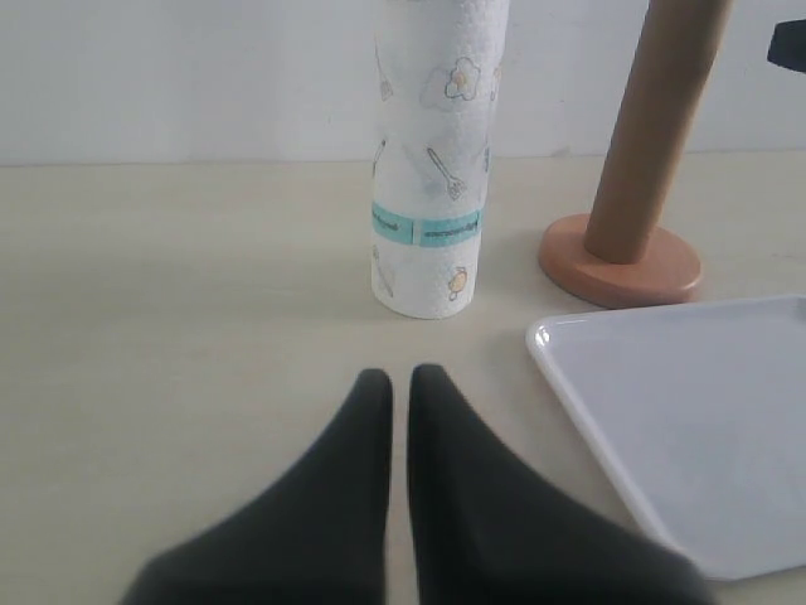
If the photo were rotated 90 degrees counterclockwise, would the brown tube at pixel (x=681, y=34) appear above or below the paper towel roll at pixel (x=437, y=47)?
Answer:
Above.
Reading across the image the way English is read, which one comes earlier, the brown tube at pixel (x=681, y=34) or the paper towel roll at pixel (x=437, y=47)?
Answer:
The paper towel roll.
